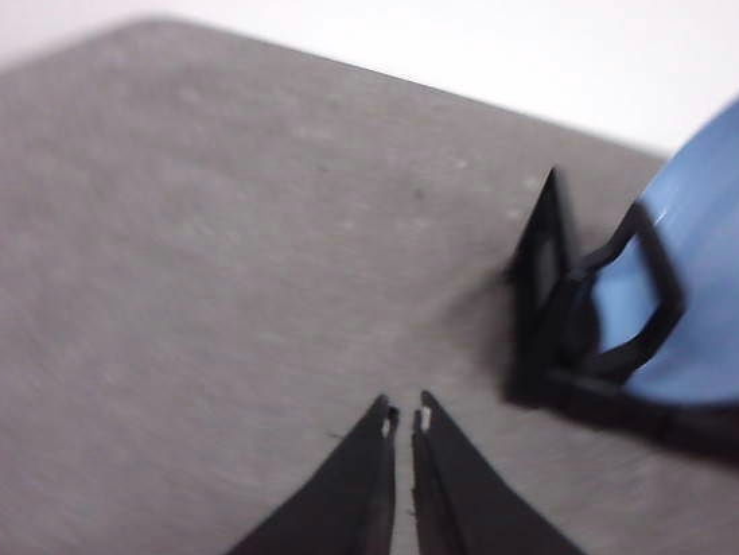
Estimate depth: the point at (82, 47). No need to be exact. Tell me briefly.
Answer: Estimated at 56 cm.
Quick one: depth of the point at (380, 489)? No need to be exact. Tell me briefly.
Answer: Depth: 9 cm.
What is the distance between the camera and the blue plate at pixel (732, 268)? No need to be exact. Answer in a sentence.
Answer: The depth is 31 cm.
